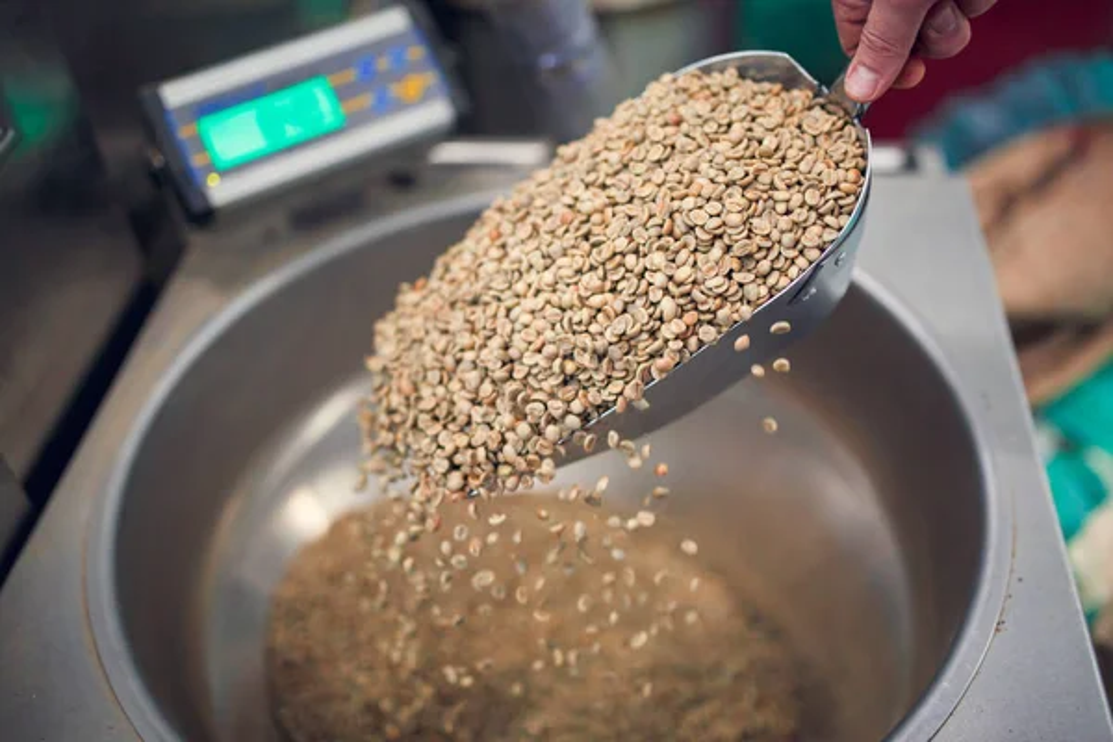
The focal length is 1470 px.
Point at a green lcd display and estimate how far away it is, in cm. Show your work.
Position in the image: (271, 123)
Endpoints: (204, 145), (338, 101)
Size in pixels = √((338 - 204)² + (145 - 101)²) = 141 px
Physical size ≈ 9.2 cm
Depth = focal length × physical size / size in pixels = 1470 × 9.2 / 141 = 95.9 cm
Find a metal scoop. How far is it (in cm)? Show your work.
Position in the image: (772, 312)
Endpoints: (631, 438), (843, 78)
Size in pixels = √((843 - 631)² + (438 - 78)²) = 418 px
Physical size ≈ 23.4 cm
Depth = focal length × physical size / size in pixels = 1470 × 23.4 / 418 = 82.3 cm
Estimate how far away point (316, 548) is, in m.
0.979
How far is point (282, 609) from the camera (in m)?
0.948
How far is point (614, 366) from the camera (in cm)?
81.2
